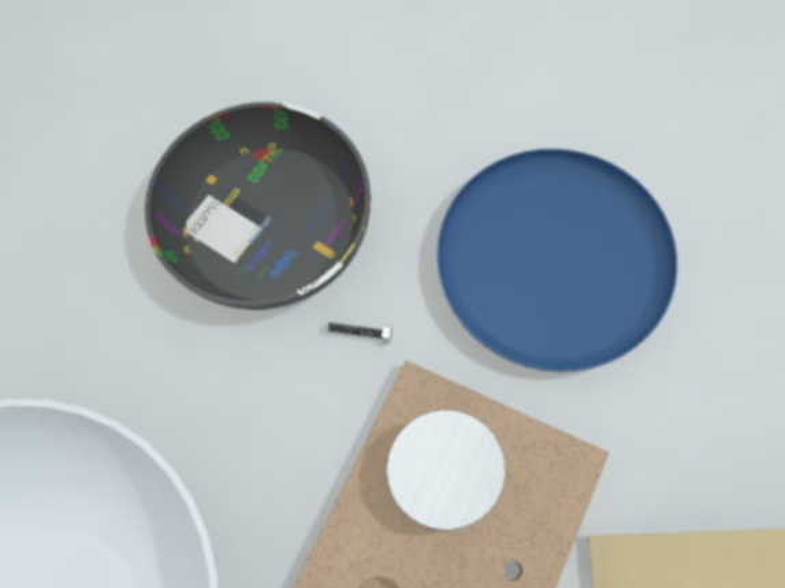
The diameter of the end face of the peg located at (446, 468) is 0.055 m.
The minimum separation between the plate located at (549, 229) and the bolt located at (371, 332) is 0.033 m.
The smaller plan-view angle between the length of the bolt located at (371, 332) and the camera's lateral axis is 9 degrees.
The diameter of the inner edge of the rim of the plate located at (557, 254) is 0.128 m.
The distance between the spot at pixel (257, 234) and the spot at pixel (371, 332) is 0.089 m.
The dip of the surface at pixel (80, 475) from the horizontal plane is 44 degrees.
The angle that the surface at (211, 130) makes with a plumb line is 10 degrees.
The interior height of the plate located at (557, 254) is 0.012 m.
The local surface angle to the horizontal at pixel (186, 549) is 51 degrees.
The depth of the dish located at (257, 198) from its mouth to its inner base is 0.028 m.
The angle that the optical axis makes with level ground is 70 degrees.
